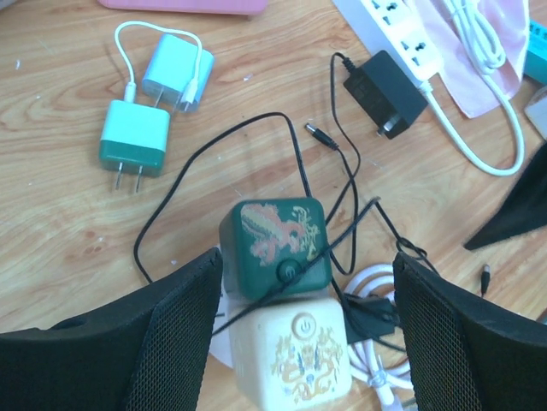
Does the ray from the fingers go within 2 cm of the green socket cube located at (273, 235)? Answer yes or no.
No.

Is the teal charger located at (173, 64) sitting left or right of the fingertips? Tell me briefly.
That's left.

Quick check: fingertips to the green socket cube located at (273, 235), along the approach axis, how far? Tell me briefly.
Around 4 cm forward.

